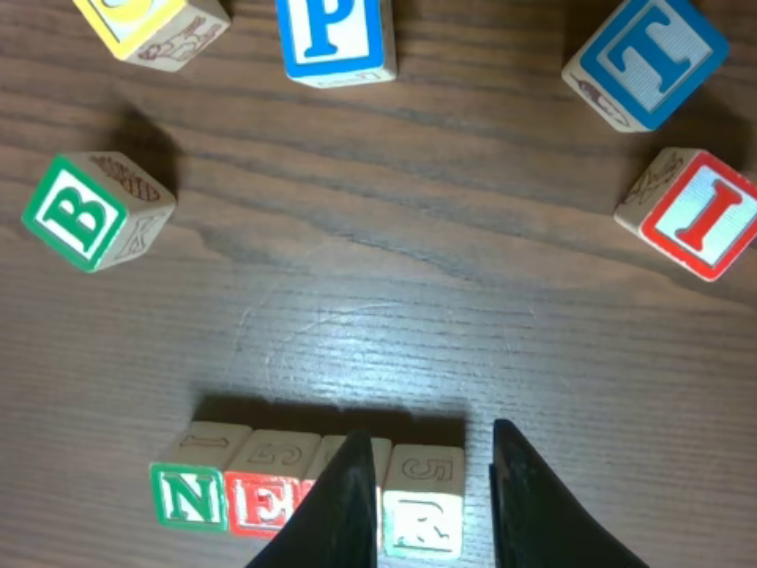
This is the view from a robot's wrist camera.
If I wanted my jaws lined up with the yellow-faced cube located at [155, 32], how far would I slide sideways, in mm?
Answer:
Left: 79 mm
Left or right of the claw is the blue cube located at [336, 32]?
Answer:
Left
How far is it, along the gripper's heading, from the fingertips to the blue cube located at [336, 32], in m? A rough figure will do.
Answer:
0.09 m
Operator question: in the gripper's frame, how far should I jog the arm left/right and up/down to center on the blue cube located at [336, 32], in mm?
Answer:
Left: 24 mm / up: 75 mm
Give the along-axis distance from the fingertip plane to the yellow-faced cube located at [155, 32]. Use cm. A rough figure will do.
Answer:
10 cm
